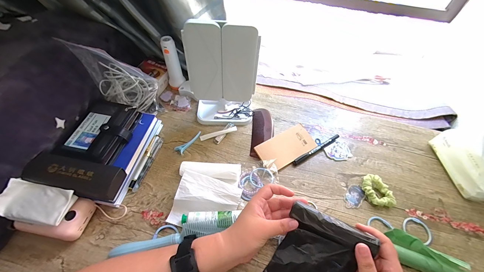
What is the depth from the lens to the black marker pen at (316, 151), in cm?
49.7
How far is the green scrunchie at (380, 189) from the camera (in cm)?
44.0
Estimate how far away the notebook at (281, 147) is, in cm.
49.0
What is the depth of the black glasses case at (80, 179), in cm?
38.7
